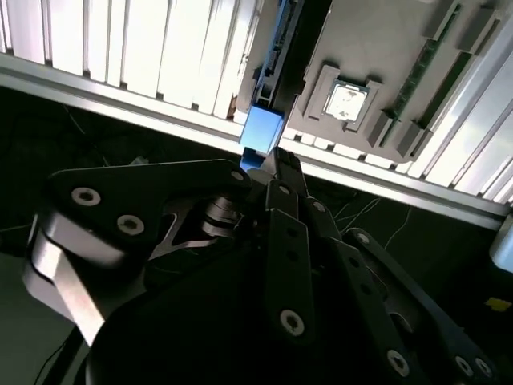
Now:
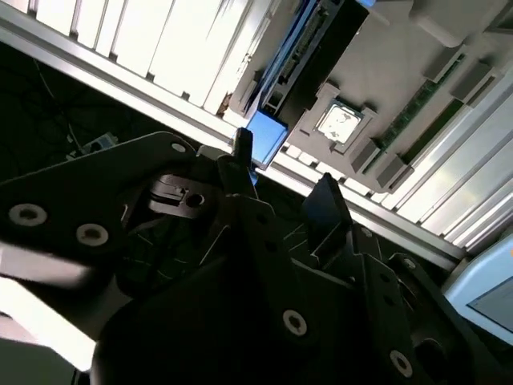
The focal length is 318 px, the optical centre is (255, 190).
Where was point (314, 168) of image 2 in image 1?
[331, 151]
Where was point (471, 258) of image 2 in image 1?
out of view
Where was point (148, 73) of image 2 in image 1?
[157, 93]
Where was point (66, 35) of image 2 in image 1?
[80, 75]
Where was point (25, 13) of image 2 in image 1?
[43, 64]
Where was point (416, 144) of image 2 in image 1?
[430, 106]
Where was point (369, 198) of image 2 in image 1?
[394, 170]
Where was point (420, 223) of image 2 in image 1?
[453, 186]
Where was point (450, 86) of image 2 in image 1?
[454, 40]
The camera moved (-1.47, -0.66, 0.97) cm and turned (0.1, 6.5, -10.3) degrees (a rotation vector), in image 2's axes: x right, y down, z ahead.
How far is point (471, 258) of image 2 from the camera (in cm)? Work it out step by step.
Same point in image 1: out of view, so can't triangulate
Estimated depth ~ 40.8 cm
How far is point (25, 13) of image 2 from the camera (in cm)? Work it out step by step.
Same point in image 1: (43, 64)
Lens distortion: small
With the camera's turn undone = (43, 64) rotated by (-0.1, -6.5, 10.3) degrees = (16, 12)
Disparity in x = 16 - 25 = -9 px, too small to triangulate
Estimated depth ~ 29.6 cm
